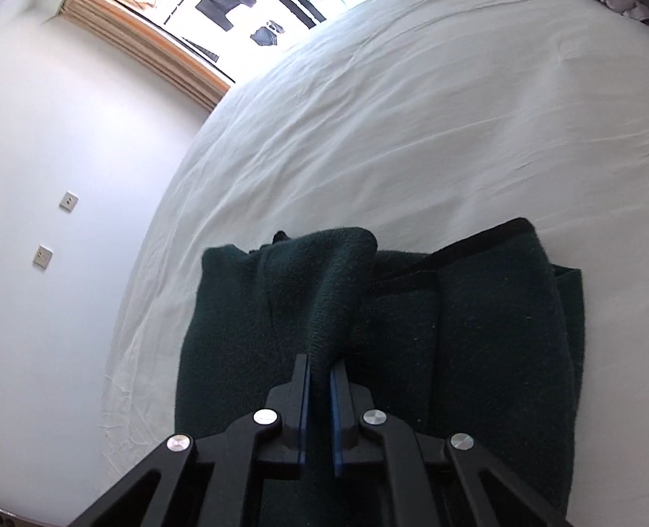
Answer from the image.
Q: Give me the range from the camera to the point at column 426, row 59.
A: about 31.5cm
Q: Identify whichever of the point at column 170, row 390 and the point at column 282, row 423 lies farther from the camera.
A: the point at column 170, row 390
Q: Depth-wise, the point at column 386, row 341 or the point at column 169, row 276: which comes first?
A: the point at column 386, row 341
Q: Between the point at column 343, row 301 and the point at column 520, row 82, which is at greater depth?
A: the point at column 520, row 82
